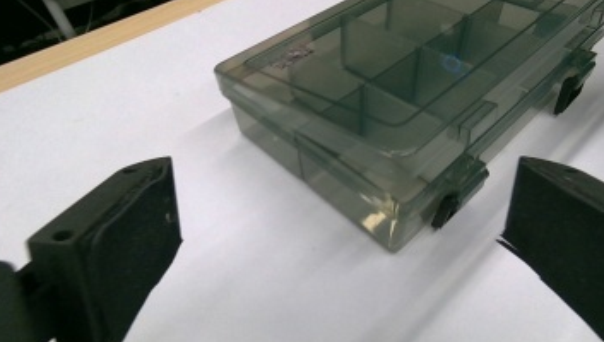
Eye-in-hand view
Along the camera's viewing axis, the spot at x=324, y=190 is 0.193 m out.
From the camera's viewpoint, the closer of the spot at x=243, y=35 and the spot at x=295, y=137 is the spot at x=295, y=137.
From the spot at x=295, y=171 to the spot at x=384, y=36 it is 0.104 m.
The estimated distance from the spot at x=555, y=55 to the spot at x=324, y=190 is 0.147 m.
The spot at x=295, y=171 appears at a camera distance of 0.208 m.
Between the spot at x=384, y=36 and the spot at x=555, y=55, the lens is nearest to the spot at x=555, y=55.
The camera is separated from the spot at x=86, y=79 by 0.305 m.
